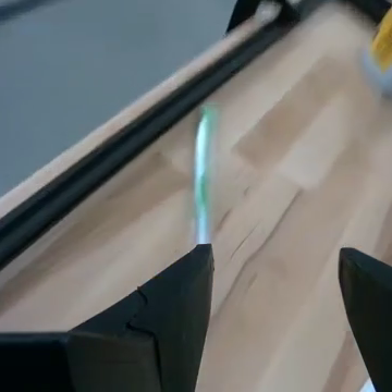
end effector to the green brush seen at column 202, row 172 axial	192 millimetres
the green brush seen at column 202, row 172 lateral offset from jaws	46 millimetres left
